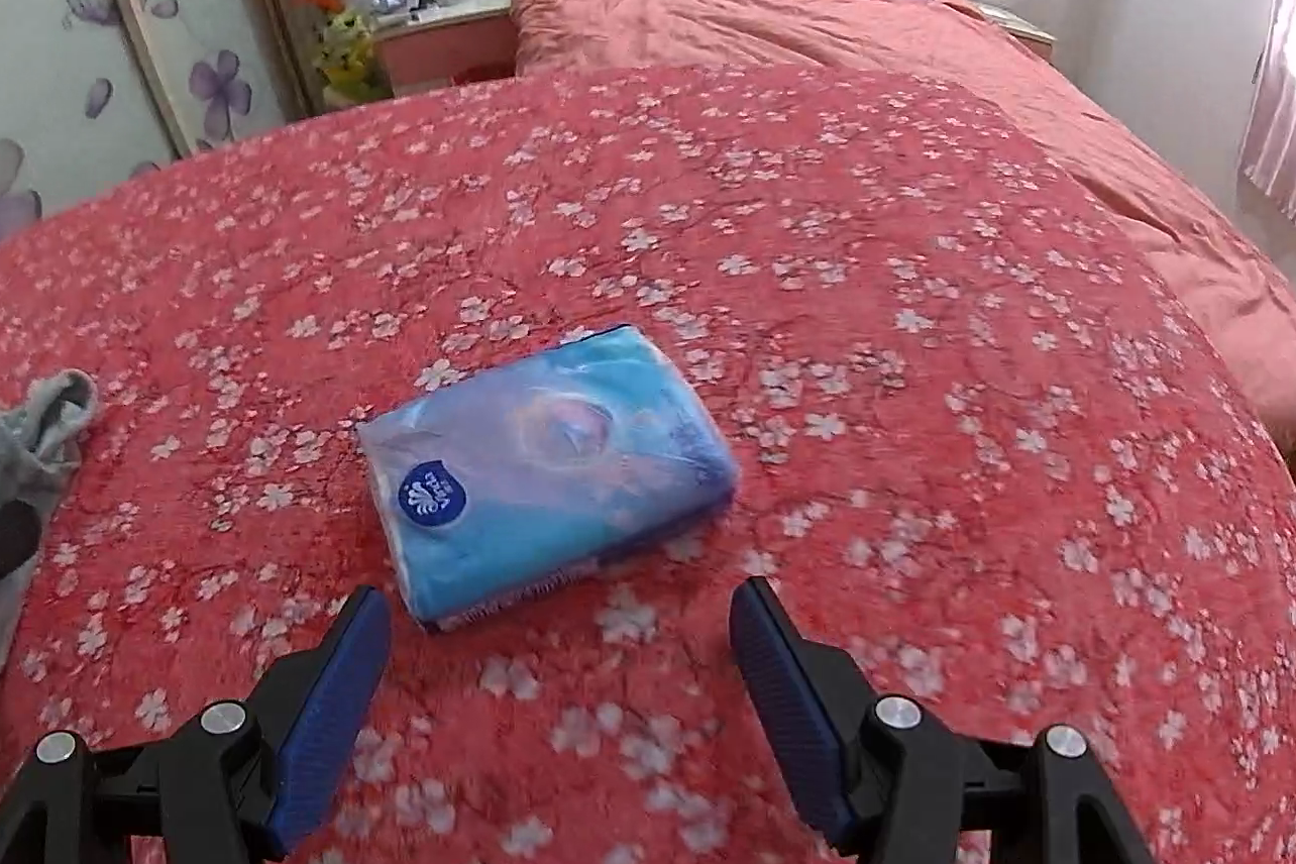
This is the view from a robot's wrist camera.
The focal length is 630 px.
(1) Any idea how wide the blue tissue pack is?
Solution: 7.2cm
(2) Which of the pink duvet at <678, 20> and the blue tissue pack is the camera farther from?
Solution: the pink duvet
